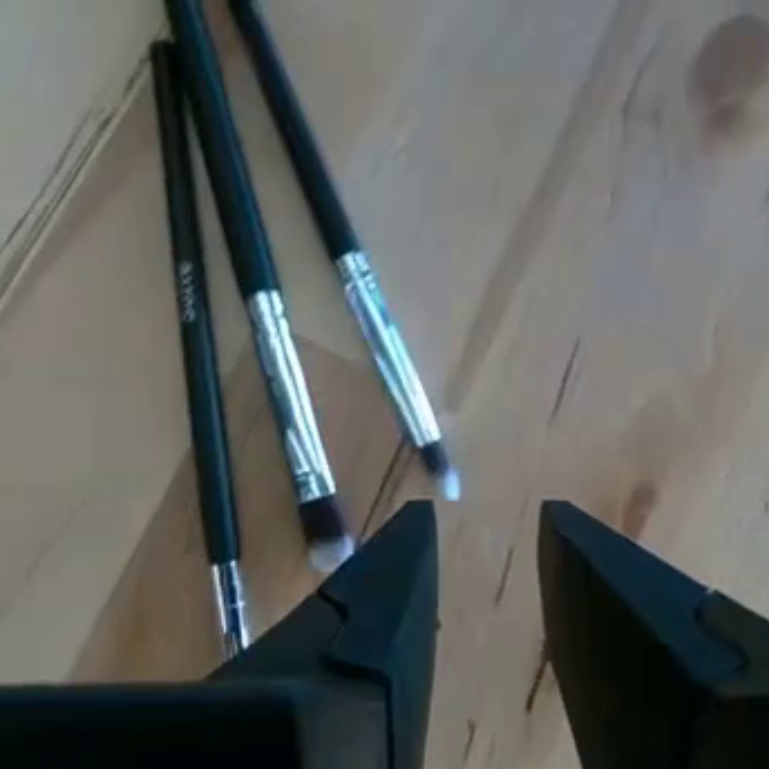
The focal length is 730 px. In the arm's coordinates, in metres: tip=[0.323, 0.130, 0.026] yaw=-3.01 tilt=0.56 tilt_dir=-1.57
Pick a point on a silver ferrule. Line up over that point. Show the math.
Silver ferrule: pixel (278, 358)
Spot straight below the gripper: (468, 530)
Offset right in the picture ~ -0.038 m
Offset up in the picture ~ 0.033 m
Picture right, in the arm's axes = (cos(yaw), sin(yaw)) = (cos(-3.01), sin(-3.01)) = (-0.991, -0.131)
Picture up, in the arm's axes = (-sin(yaw), cos(yaw)) = (0.131, -0.991)
Move = offset right * picture right + offset up * picture up = -0.038 * (-0.991, -0.131) + 0.033 * (0.131, -0.991) = (0.042, -0.028) m
New position = tip + move = (0.323, 0.130) + (0.042, -0.028) = (0.365, 0.102) m
Length of the move = sqrt(0.042**2 + (-0.028)**2) = 0.050 m
Already lined up (within 0.02 m)? 0.050 >= 0.02, so no
